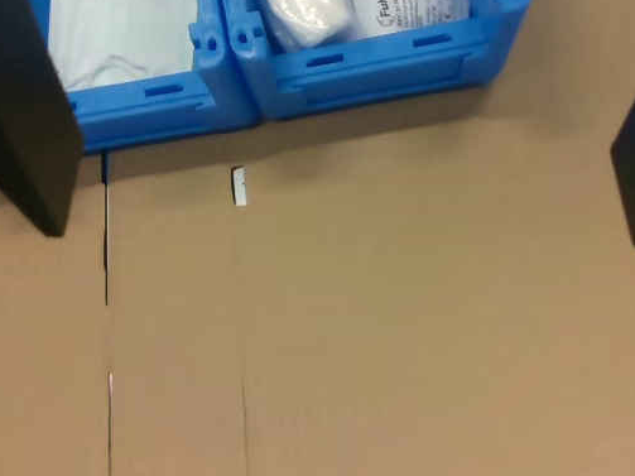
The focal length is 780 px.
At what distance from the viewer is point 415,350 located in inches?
16.62

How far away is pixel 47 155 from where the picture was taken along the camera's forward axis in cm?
10.5

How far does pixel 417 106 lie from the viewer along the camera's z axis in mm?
482

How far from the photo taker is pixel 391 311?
432mm

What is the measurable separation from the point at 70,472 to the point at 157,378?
0.065 metres

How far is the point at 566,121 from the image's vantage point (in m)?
0.467

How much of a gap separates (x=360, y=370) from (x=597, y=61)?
0.792 ft

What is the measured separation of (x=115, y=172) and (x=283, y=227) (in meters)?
0.114

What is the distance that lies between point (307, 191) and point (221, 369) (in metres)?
0.117

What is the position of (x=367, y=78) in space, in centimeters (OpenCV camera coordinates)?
(2.9, -9.0, 44.0)

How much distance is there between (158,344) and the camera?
17.28 inches

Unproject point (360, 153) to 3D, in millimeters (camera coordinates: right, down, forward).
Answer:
(26, -52, 473)

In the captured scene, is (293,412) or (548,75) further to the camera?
(548,75)

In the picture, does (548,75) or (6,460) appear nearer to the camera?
(6,460)

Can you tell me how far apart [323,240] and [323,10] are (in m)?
0.128

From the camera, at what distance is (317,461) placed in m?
0.405

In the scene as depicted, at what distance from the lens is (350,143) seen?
0.477 m

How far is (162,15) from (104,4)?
4.0 cm

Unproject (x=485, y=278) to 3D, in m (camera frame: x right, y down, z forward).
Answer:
(0.093, 0.023, 0.434)

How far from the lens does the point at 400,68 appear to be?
43.3 cm

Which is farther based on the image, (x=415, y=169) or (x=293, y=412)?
(x=415, y=169)
